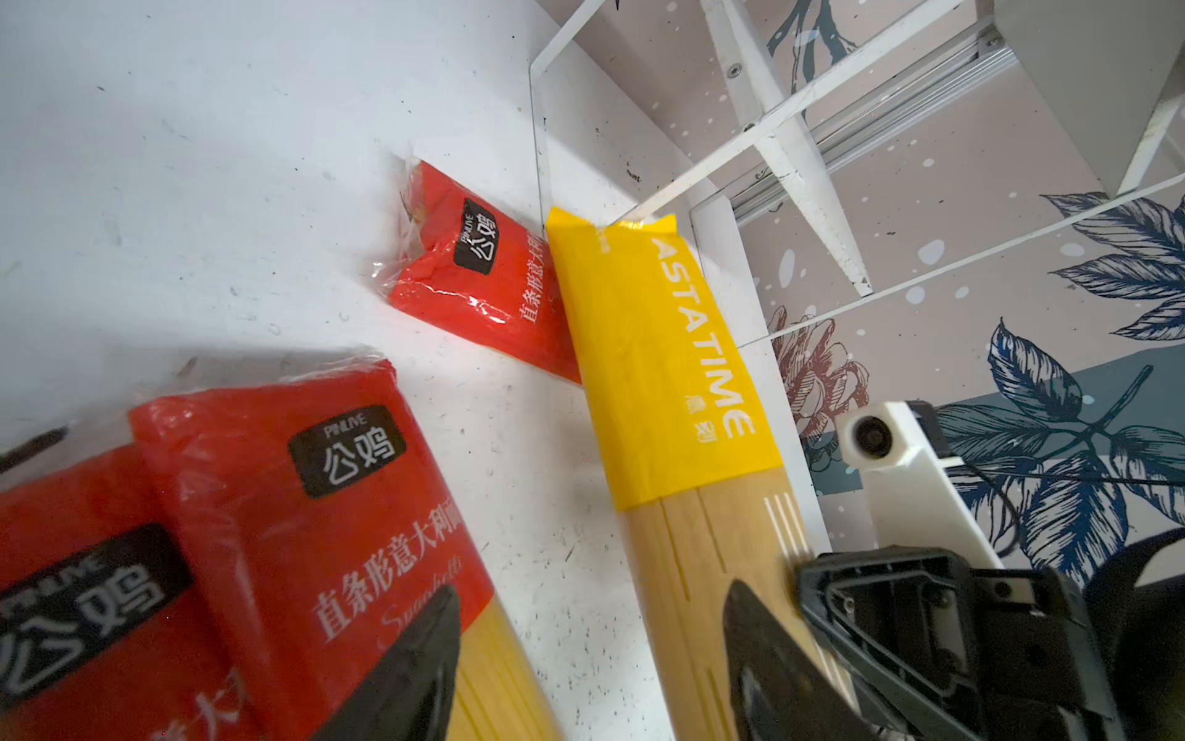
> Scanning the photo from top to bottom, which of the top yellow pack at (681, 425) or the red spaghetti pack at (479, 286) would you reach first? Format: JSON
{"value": "the red spaghetti pack"}
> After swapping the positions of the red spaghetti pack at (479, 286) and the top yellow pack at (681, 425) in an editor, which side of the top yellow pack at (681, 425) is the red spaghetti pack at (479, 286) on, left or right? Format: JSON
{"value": "right"}
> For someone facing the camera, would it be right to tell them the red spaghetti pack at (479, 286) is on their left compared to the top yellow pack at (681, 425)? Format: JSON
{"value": "no"}
